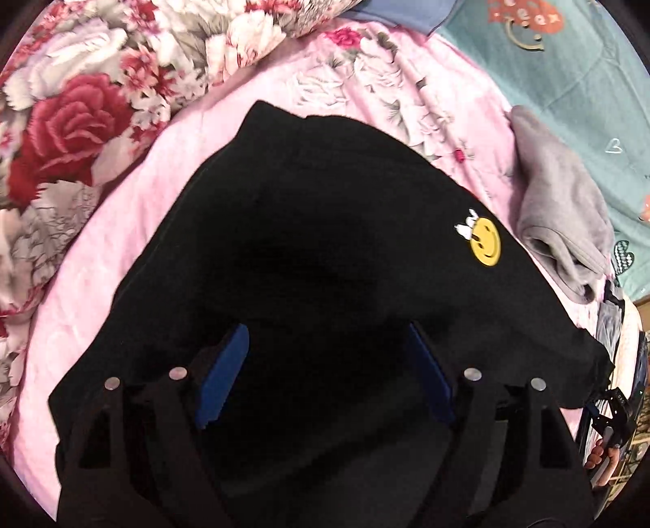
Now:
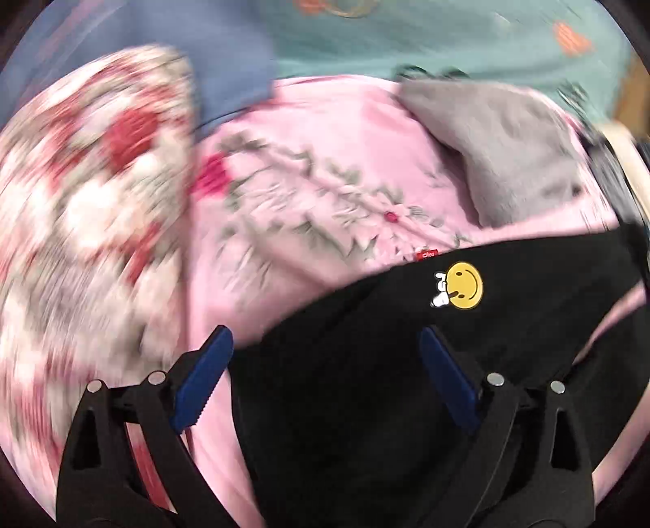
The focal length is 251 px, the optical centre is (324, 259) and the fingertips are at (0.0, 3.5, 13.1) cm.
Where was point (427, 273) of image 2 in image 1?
[464, 203]
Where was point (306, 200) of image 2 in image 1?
[406, 97]
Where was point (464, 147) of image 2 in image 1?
[541, 164]
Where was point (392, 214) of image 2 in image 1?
[461, 153]
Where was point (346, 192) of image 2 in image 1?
[438, 114]
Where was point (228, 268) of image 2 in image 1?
[315, 77]
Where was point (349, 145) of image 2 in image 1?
[456, 103]
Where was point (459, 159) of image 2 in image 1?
[525, 181]
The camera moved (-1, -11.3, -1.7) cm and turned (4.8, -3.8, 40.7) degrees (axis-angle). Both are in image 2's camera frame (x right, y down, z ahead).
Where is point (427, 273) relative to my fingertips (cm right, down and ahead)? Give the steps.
In image 1: (464, 203)
Lens distortion: too large to triangulate
Estimated depth: about 19.6 cm
Right of the camera: about 8.6 cm
Down from the camera: about 1.2 cm
From the fingertips = (right, down, depth) - fingertips = (8.6, 1.2, 19.6) - (0.0, 3.5, 13.1) = (8.6, -2.3, 6.5) cm
Between the fingers? no
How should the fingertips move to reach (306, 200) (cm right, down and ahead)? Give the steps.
In image 1: (406, 97)
Lens distortion: too large to triangulate
Estimated depth: about 23.9 cm
Right of the camera: about -1.7 cm
Down from the camera: about -5.8 cm
From the fingertips = (right, down, depth) - fingertips = (-1.7, -5.8, 23.9) - (0.0, 3.5, 13.1) = (-1.7, -9.3, 10.8) cm
Between the fingers? no
